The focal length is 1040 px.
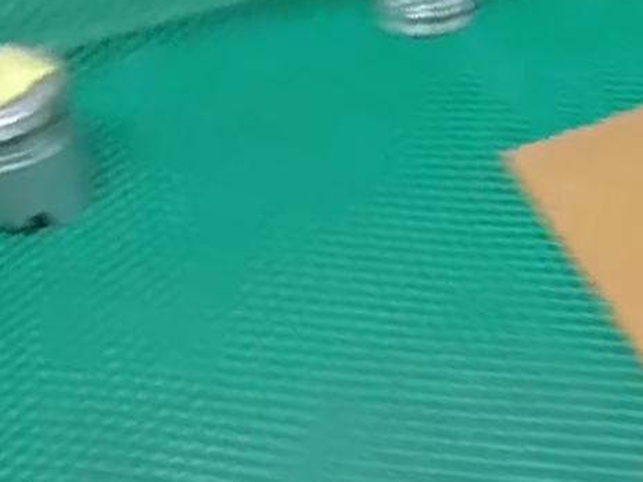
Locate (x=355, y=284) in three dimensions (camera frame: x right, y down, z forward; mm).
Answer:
(23, 29, 693)

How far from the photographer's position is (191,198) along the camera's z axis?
2.462ft

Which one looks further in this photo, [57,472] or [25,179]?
[25,179]

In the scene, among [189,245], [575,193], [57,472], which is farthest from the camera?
[575,193]

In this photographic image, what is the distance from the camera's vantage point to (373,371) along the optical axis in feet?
2.104

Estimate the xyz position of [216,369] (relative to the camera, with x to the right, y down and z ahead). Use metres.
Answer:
(-0.065, 0.081, 0.657)

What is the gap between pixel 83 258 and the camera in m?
0.731

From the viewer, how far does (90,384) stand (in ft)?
2.187

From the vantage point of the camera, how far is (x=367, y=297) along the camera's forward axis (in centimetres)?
68.5

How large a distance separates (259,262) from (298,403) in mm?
118

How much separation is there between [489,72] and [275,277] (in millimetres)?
297

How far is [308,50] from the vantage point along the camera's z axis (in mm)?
894

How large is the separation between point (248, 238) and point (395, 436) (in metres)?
0.190

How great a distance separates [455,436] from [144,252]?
0.846ft

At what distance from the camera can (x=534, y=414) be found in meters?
0.605

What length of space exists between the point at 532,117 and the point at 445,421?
0.313 meters

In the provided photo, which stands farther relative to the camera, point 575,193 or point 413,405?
point 575,193

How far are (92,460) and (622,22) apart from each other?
0.567 m

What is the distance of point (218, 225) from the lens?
73.6 centimetres

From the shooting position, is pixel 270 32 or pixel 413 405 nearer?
pixel 413 405

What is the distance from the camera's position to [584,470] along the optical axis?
57.3 cm

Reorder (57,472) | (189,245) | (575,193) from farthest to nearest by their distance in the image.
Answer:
(575,193)
(189,245)
(57,472)

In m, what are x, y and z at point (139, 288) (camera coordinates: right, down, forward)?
(-0.121, 0.033, 0.709)
